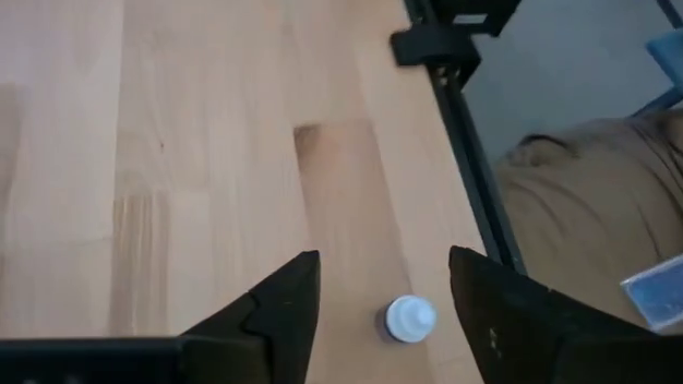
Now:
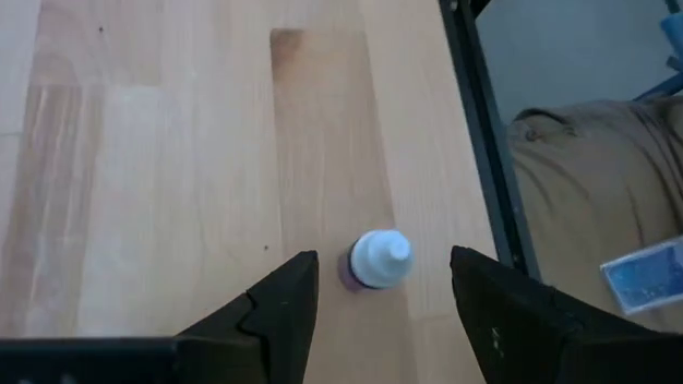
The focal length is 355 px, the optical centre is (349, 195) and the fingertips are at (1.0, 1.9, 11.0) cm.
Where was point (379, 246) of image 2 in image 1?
[409, 312]
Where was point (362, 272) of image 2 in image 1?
[395, 329]
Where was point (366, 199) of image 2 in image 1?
[386, 264]
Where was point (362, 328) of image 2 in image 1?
[397, 374]
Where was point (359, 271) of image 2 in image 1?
[392, 328]
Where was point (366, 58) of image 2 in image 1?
[373, 140]
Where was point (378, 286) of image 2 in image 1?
[407, 341]
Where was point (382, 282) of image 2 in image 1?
[411, 337]
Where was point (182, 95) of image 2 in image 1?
[228, 193]
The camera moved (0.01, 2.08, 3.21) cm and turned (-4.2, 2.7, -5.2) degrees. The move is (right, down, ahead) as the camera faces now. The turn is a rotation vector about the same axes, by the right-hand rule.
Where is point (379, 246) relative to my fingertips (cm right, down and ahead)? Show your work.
Match in image 1: (409, 312)
Lens distortion: small
With the camera's turn undone = (409, 312) rotated by (4.2, -2.7, 5.2) degrees = (381, 287)
Disparity in y = 287 − 246 = 41 px
Pixels from centre = 287 − 195 = 92 px
Depth = (focal length × move down − pixels from centre × move ahead) / disparity = (355 × 2.08 − 92 × 3.21) / 41 = (738.4 − 295.32) / 41 = 443.08 / 41 = 10.8 cm
Right of the camera = (x − centre x) × depth / focal length = (379 − 349) × 10.8 / 355 = 0.9 cm
Down from the camera = (y − centre y) × depth / focal length = (246 − 195) × 10.8 / 355 = 1.6 cm
From the fingertips = (right, down, depth) − fingertips = (0.9, 1.6, 10.8) − (1.0, 1.9, 11.0) = (-0.1, -0.3, -0.2) cm
Between the fingers? yes
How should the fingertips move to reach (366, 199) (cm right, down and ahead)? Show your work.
Match in image 1: (386, 264)
Lens distortion: small
With the camera's turn undone = (386, 264) rotated by (4.2, -2.7, 5.2) degrees = (364, 239)
Disparity in y = 239 − 199 = 40 px
Pixels from centre = 239 − 195 = 44 px
Depth = (focal length × move down − pixels from centre × move ahead) / disparity = (355 × 2.08 − 44 × 3.21) / 40 = (738.4 − 141.24) / 40 = 597.16 / 40 = 14.9 cm
Right of the camera = (x − centre x) × depth / focal length = (366 − 349) × 14.9 / 355 = 0.7 cm
Down from the camera = (y − centre y) × depth / focal length = (199 − 195) × 14.9 / 355 = 0.2 cm
From the fingertips = (right, down, depth) − fingertips = (0.7, 0.2, 14.9) − (1.0, 1.9, 11.0) = (-0.3, -1.7, 3.9) cm
Between the fingers? no
